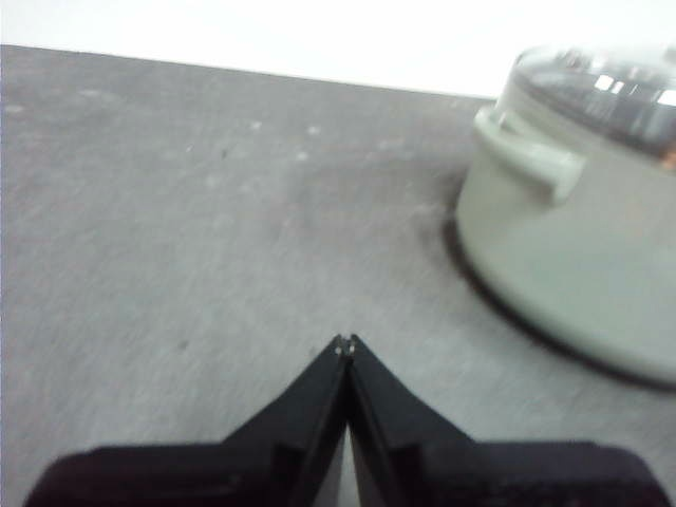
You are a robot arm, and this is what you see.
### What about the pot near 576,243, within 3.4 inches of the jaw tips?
No.

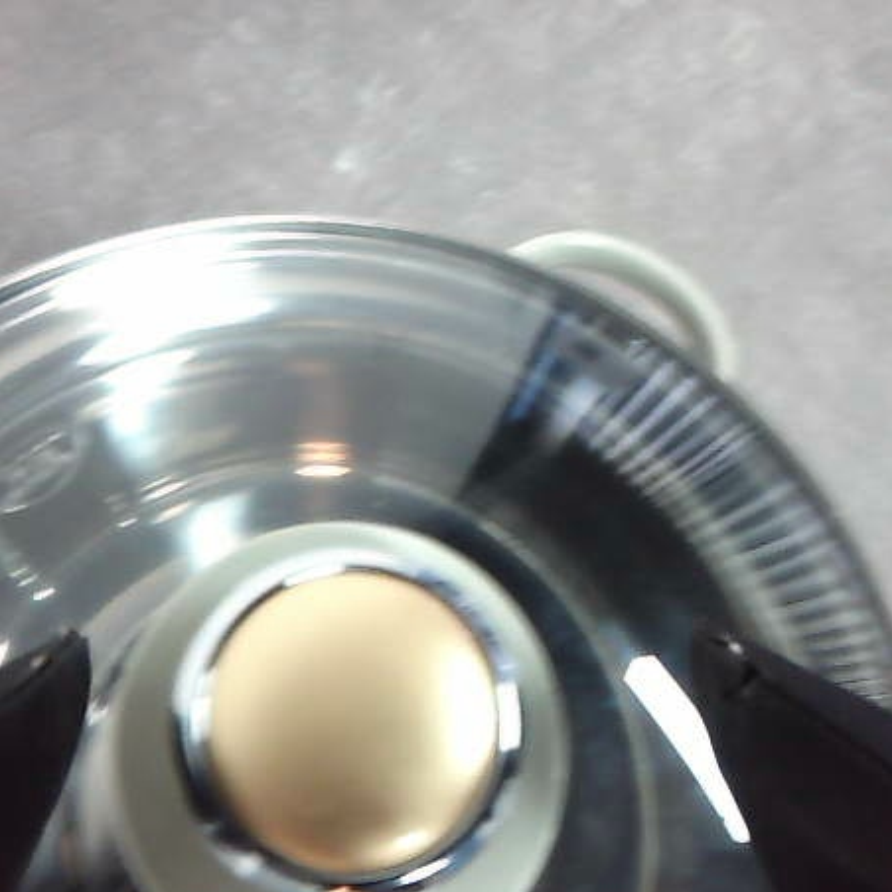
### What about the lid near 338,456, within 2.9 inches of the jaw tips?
No.

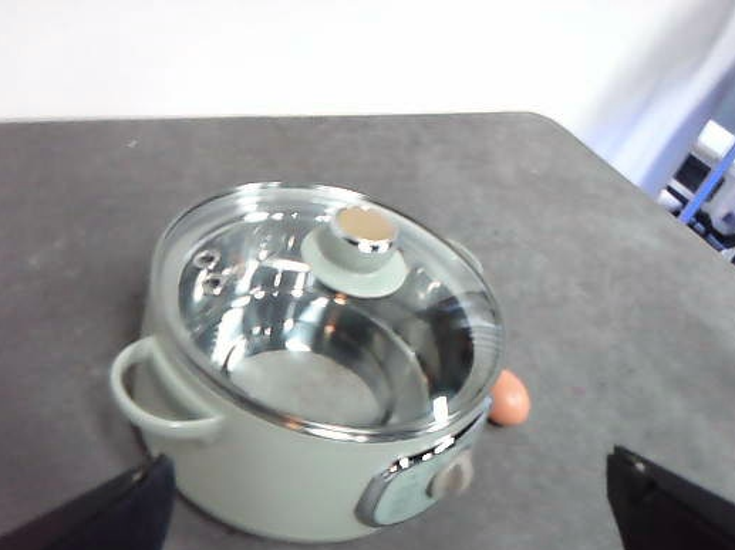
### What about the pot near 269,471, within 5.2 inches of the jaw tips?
No.

